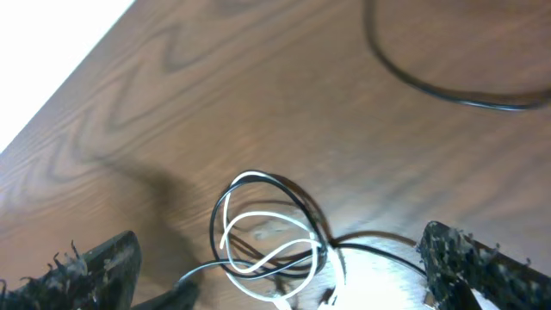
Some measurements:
Estimate the true distance between the point at 362,76 and the point at 225,207. Approx. 19.6 centimetres
Less than 90 centimetres from the camera: is that where the point at 55,59 is? True or false? True
Camera distance of the point at 535,234? Approx. 19.4 centimetres
